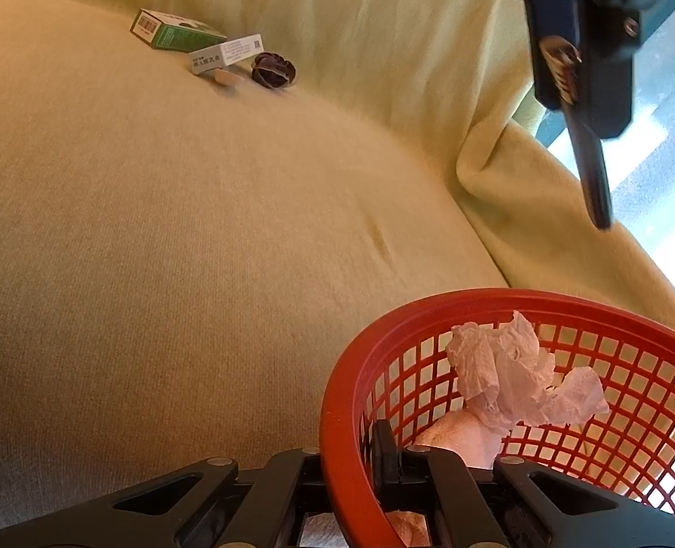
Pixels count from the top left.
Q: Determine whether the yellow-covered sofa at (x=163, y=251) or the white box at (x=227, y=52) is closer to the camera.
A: the yellow-covered sofa
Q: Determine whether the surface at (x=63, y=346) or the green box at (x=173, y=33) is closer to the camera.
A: the surface at (x=63, y=346)
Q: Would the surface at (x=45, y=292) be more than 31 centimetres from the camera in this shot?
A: no
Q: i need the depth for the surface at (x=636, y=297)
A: 33.7 centimetres
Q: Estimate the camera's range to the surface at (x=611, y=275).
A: 37.4 centimetres
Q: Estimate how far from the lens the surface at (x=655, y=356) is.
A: 15.8 centimetres
